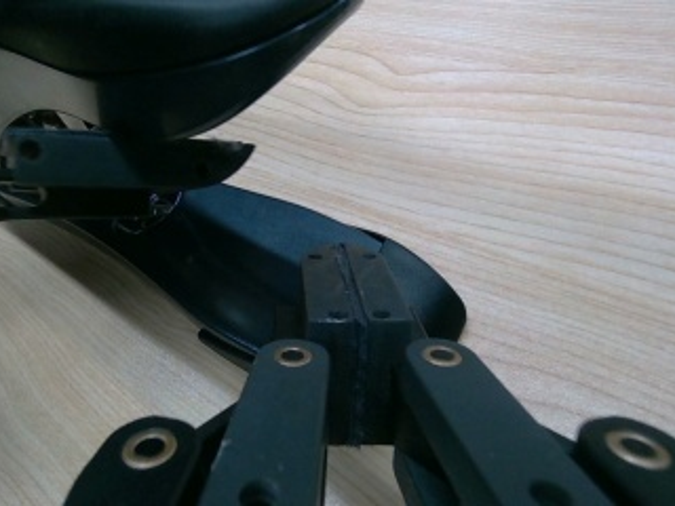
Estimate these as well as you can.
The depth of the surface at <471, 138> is 6.6 inches.
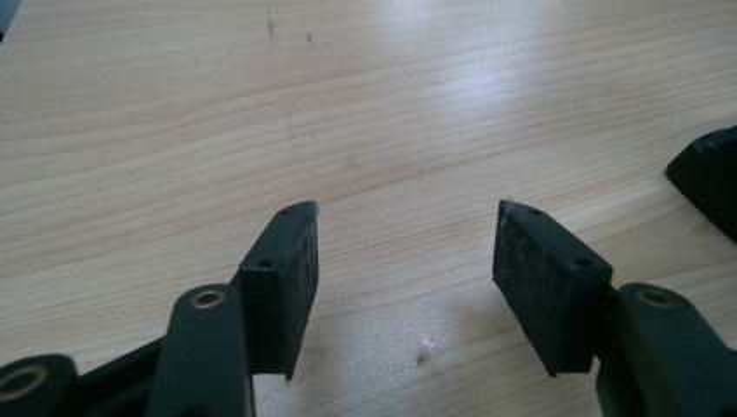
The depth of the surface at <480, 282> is 5.0 inches.
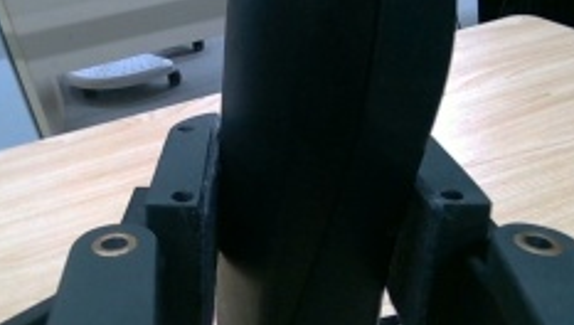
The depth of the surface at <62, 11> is 53.3 inches.
